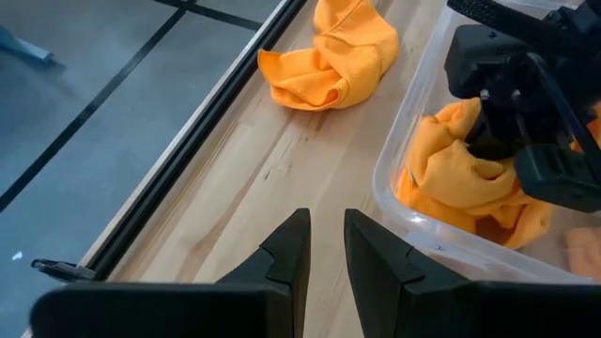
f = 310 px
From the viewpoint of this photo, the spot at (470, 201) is 285 millimetres away.
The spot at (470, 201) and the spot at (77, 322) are 311 millimetres apart.
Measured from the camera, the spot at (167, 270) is 352 millimetres away.
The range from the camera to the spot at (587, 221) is 331 millimetres.
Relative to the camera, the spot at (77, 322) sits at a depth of 34 millimetres.
